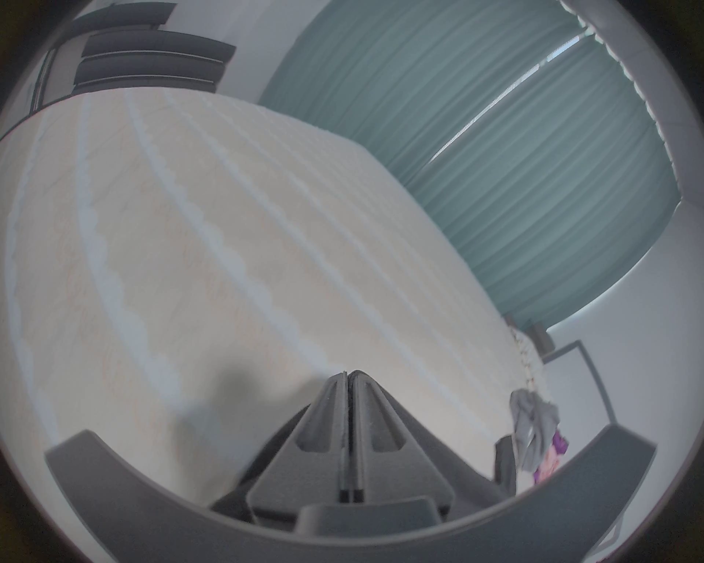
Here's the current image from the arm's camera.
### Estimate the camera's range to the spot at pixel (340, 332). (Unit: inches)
6.3 inches

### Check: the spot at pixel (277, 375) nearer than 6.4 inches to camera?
yes

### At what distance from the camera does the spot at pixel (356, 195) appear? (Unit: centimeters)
37.1 centimeters

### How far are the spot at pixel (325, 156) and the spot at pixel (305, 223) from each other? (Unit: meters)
0.312 meters

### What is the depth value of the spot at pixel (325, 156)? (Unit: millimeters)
411 millimeters

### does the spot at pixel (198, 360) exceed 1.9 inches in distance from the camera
yes

